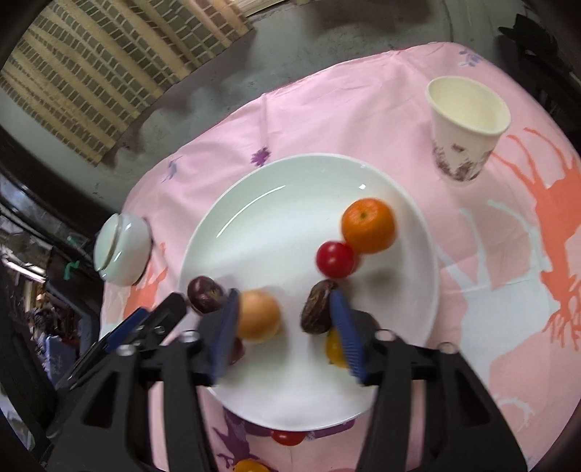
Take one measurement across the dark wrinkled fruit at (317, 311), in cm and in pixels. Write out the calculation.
True size: about 4.0 cm
Opposite edges: (314, 335), (322, 280)
Size in pixels = sqrt((322 - 314)^2 + (335 - 280)^2) = 56 px
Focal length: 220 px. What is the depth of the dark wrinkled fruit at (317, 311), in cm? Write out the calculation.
Distance from the camera = focal length * true size / size in pixels = 220 * 4.0 / 56 = 15.7 cm
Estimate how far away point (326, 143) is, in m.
0.244
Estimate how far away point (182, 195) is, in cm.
33.2
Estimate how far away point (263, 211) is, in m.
0.243
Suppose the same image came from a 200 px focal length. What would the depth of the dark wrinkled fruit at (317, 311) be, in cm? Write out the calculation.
Distance from the camera = focal length * true size / size in pixels = 200 * 4.0 / 56 = 14.3 cm
